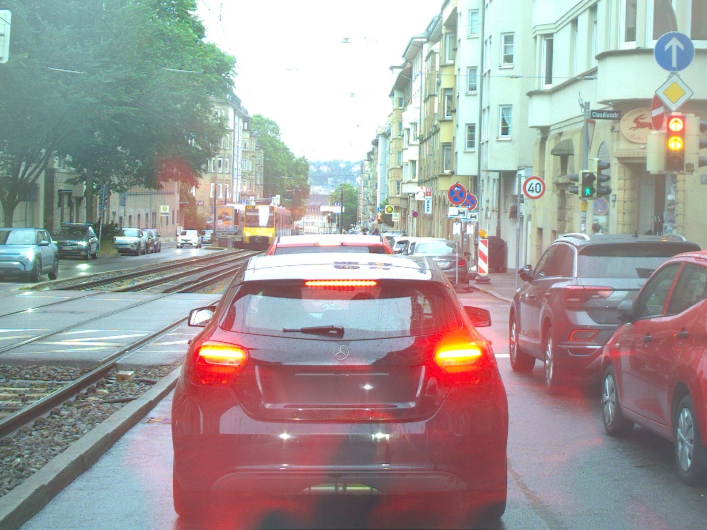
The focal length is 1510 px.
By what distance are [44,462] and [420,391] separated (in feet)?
10.7

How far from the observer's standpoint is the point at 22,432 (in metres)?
11.8

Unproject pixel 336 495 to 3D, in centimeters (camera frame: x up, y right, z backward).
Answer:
(-116, -9, -768)

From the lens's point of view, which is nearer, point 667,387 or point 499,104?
point 667,387

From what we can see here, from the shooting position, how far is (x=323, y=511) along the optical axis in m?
7.55

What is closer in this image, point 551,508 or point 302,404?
point 302,404

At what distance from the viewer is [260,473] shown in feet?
24.7

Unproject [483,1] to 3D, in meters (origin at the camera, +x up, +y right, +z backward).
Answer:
(12.54, 6.22, -72.30)

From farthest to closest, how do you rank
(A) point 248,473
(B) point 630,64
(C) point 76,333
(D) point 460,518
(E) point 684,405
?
(B) point 630,64 > (C) point 76,333 > (E) point 684,405 > (D) point 460,518 > (A) point 248,473

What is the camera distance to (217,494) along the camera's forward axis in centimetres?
752

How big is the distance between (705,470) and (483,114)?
64.0m

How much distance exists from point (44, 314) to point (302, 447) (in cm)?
1856

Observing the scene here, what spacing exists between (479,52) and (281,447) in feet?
217

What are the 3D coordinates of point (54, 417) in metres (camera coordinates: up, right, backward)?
(-1.31, -2.58, -13.08)

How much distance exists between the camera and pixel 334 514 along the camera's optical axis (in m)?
8.05

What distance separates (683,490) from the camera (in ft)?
30.4

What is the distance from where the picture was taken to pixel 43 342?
19.9 metres

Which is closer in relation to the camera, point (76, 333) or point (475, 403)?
point (475, 403)

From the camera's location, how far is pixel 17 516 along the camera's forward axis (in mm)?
7711

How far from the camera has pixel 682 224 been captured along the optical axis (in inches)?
1361

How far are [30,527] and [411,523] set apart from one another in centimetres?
195

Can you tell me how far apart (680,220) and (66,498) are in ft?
93.1

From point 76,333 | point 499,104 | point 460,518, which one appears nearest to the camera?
point 460,518
